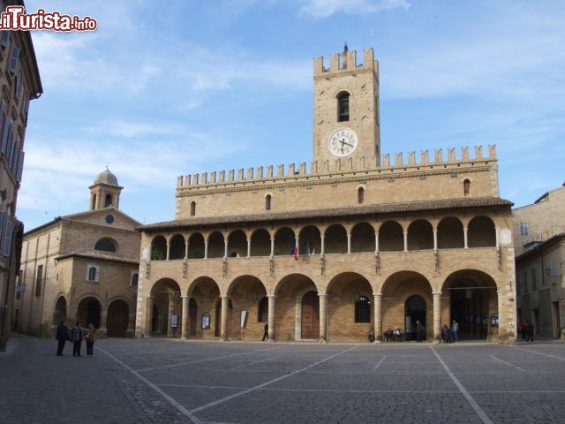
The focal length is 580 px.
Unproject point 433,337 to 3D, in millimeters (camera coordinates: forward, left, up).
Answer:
(31141, -8115, -6781)

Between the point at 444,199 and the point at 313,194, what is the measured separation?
8302mm

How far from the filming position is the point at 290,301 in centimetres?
3525

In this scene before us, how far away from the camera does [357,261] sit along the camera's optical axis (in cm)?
3175

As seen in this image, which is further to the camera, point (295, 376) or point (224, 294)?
point (224, 294)

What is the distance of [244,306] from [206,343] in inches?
213

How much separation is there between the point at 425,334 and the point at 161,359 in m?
17.8

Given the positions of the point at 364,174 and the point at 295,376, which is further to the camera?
the point at 364,174

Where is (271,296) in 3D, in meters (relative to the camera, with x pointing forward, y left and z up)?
(33.56, 0.64, -4.90)

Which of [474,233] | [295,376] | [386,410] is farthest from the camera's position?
[474,233]

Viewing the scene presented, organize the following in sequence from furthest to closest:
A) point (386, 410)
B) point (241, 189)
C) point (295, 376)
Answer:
point (241, 189) > point (295, 376) > point (386, 410)

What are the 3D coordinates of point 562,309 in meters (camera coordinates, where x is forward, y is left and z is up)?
(31.02, -15.05, -5.24)

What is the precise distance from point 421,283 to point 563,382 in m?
20.4

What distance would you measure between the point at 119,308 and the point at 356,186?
20.3m

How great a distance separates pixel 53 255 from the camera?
4441cm

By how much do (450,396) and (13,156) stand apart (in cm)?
1798

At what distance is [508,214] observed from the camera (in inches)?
1175

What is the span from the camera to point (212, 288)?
3797 cm

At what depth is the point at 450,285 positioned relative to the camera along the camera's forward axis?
3297 centimetres

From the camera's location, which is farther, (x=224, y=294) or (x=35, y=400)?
(x=224, y=294)

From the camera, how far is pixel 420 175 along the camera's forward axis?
115ft

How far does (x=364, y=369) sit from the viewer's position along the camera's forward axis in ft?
51.2

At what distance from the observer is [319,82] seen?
41500 millimetres
